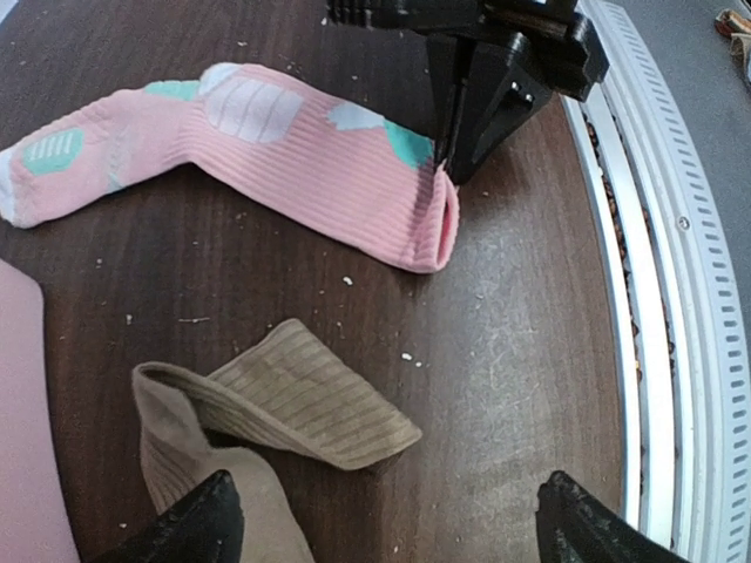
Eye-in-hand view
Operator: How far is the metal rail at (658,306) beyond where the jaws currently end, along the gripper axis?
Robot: The metal rail at (658,306) is 5.2 inches ahead.
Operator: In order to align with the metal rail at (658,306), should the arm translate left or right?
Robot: I'm going with right.
